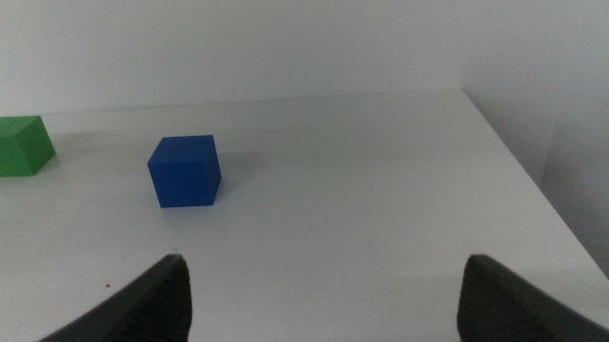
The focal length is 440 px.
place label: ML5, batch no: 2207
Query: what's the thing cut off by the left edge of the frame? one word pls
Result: cube
Query: Range to the blue cube at (185,170)? Use millimeters. Just the number.
Result: 401
Query: In this picture, how far from the camera is the green cube at (18,144)? Use millimeters. Just the number.
Result: 472
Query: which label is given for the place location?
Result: ML5
Query: Give me the direct distance from the spot at (22,319) to the blue cube at (185,170). Use millimeters. Just the number.
Result: 167
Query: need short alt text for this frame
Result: Two colored cubes on a pale table
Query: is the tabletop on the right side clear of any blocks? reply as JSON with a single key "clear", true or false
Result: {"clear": true}
